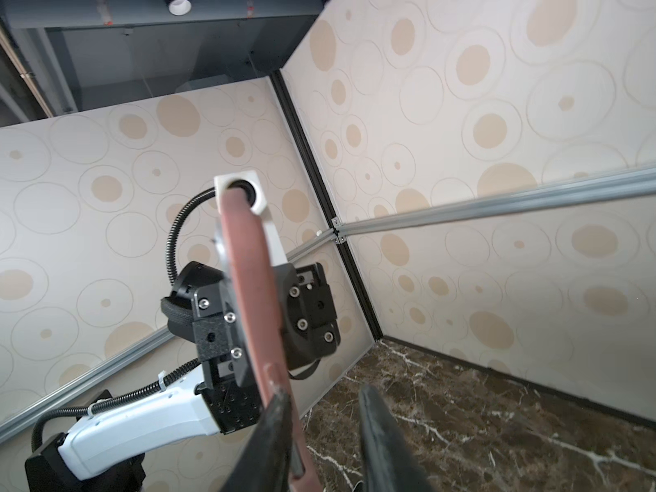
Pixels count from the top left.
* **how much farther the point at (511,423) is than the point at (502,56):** 13 cm
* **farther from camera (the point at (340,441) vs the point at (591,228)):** The point at (340,441)
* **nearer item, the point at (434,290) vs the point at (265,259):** The point at (265,259)
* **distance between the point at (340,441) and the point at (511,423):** 40 cm
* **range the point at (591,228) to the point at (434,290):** 38 cm
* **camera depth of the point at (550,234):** 52 cm
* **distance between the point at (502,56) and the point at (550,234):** 31 cm
